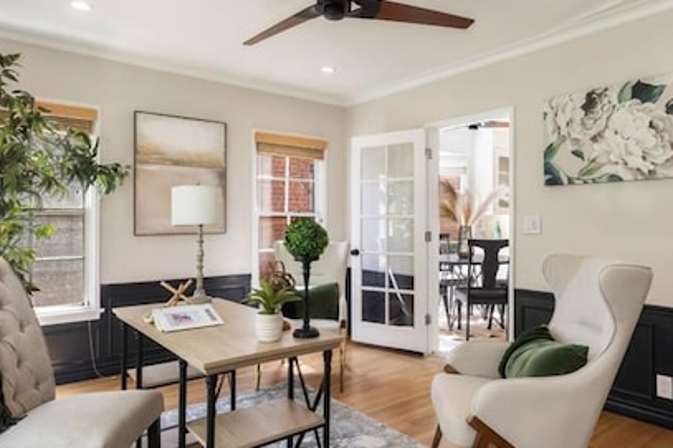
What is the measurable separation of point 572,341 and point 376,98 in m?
3.33

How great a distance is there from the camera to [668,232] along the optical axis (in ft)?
8.61

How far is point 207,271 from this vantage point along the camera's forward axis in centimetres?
432

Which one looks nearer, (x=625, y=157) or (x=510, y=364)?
(x=510, y=364)

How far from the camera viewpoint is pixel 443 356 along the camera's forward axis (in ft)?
13.7

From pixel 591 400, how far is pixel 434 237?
251cm

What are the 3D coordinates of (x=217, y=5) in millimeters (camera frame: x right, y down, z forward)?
(-713, -1335, 2926)

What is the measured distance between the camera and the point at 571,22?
2.97 metres

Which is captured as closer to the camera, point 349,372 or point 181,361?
point 181,361

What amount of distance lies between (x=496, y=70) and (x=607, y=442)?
2688mm

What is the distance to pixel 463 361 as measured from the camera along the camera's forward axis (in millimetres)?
2282

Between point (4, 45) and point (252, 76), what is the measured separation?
181 cm

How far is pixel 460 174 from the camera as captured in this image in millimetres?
6867

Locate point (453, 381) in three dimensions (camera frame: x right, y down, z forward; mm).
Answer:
(550, 725, 2139)

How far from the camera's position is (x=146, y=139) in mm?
3945

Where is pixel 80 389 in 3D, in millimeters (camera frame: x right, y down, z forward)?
(-1799, 1174, 3517)

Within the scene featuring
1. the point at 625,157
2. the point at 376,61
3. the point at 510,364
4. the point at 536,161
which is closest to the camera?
the point at 510,364

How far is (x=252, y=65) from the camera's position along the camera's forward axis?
4072mm

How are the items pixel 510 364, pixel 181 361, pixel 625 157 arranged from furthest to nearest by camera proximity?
1. pixel 625 157
2. pixel 510 364
3. pixel 181 361

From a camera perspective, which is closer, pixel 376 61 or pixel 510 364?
pixel 510 364

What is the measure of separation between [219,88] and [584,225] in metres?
3.28

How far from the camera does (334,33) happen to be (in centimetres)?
333

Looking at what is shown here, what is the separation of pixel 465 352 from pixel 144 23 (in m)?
2.91
